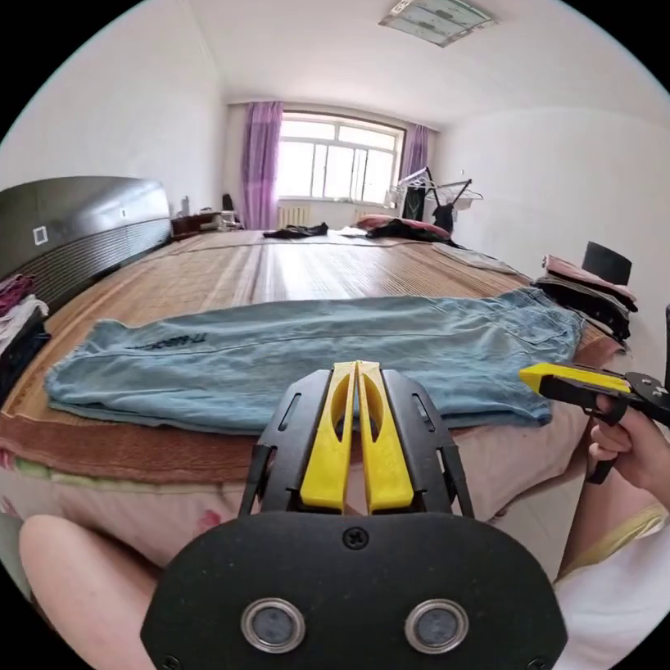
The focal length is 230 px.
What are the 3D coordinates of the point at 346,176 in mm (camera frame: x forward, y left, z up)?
(4969, -189, 3810)

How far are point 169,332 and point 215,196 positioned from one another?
16.051 feet

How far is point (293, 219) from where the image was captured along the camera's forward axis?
505.5 centimetres

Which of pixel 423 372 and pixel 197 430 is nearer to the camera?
pixel 197 430

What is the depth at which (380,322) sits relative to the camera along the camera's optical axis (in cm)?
62.4

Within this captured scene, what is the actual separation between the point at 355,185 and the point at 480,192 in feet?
9.313

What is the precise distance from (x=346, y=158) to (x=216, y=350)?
604.7 centimetres

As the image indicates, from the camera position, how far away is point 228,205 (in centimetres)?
442.4

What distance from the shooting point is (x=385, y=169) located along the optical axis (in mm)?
4994

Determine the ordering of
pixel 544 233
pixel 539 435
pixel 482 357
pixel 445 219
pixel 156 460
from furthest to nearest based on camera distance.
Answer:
pixel 445 219, pixel 544 233, pixel 482 357, pixel 539 435, pixel 156 460

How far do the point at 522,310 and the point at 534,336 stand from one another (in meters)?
0.207

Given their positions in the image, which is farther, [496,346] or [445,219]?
[445,219]

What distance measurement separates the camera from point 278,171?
4575 mm

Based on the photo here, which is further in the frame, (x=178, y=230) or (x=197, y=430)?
(x=178, y=230)

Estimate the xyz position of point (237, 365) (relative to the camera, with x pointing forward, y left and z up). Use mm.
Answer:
(444, 196, -57)

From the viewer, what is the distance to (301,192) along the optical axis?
4952 mm

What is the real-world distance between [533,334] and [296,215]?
5447 mm

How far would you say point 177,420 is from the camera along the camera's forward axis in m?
0.315

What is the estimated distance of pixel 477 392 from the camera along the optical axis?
411 millimetres

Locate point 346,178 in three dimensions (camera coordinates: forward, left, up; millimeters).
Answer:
(4995, -210, 3753)

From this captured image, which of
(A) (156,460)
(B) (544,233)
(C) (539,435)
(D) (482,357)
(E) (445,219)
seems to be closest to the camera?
(A) (156,460)

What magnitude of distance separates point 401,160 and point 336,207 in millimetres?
2080

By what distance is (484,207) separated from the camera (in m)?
3.659
